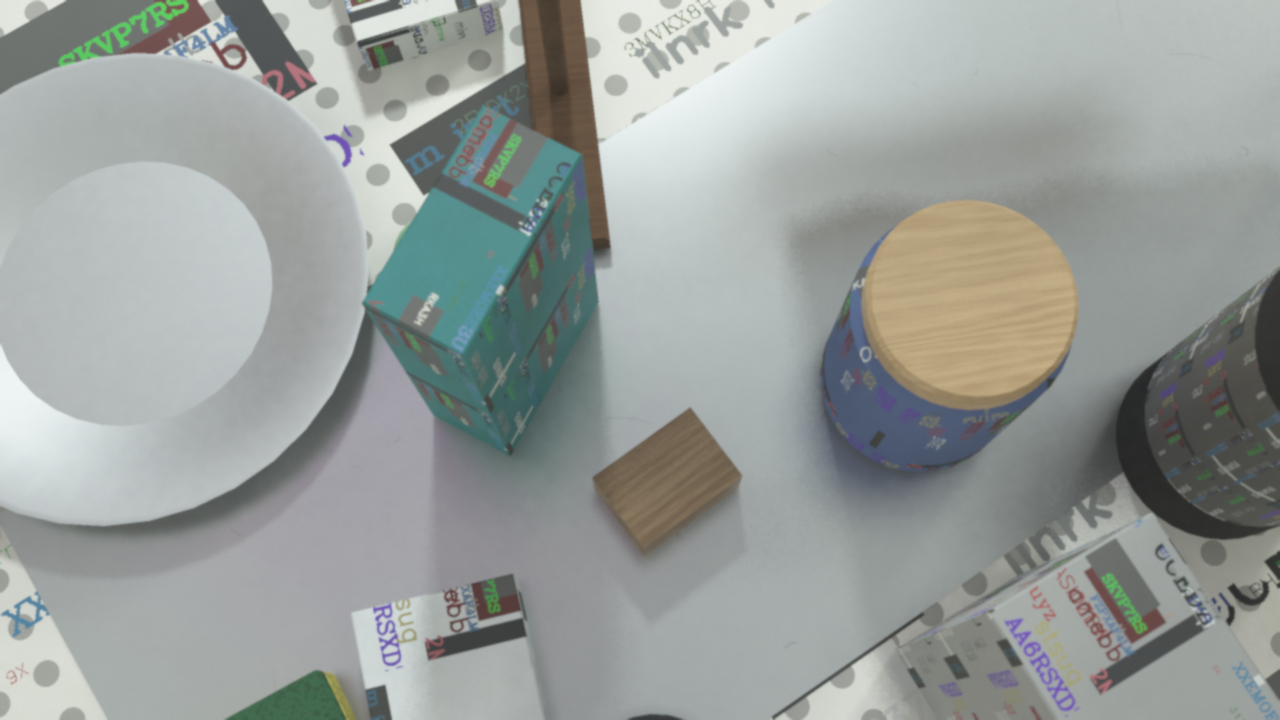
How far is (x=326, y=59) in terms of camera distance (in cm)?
70.4

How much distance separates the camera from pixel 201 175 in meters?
0.684

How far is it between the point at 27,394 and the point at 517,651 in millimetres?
255

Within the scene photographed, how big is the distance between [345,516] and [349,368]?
0.068m

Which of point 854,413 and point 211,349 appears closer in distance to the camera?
point 854,413

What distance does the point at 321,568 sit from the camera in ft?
2.097

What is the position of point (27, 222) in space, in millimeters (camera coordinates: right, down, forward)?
(-287, -64, 678)

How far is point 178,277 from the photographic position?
67.1cm

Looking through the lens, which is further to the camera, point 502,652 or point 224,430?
point 224,430

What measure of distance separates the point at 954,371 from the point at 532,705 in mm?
221

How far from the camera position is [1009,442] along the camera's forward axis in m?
0.652

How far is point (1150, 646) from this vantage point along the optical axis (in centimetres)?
45.4

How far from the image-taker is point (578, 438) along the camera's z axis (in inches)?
25.74

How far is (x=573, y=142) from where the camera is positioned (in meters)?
0.678

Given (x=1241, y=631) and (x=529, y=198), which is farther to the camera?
(x=1241, y=631)

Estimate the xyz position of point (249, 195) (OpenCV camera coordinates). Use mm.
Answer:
(-183, -77, 679)

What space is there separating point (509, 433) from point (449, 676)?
0.105 meters
